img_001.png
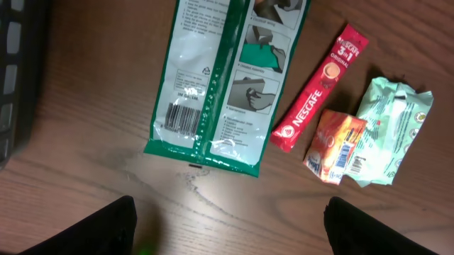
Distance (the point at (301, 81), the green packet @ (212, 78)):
10 centimeters
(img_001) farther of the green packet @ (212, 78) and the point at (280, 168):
the point at (280, 168)
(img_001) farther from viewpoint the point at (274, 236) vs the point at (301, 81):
the point at (274, 236)
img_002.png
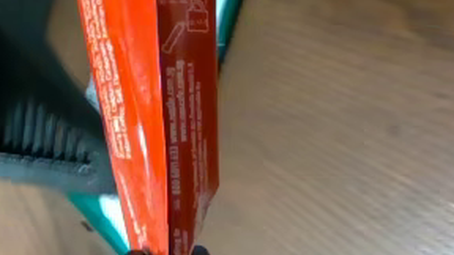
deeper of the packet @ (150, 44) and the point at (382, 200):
the point at (382, 200)
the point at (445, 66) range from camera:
21 centimeters
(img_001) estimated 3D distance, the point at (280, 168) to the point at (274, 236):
10 centimeters
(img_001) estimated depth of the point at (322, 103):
28 centimeters
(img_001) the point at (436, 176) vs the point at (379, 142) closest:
the point at (379, 142)
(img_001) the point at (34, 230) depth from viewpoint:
29 centimeters
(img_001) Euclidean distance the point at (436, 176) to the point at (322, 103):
20 centimeters
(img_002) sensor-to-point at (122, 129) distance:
8 centimeters
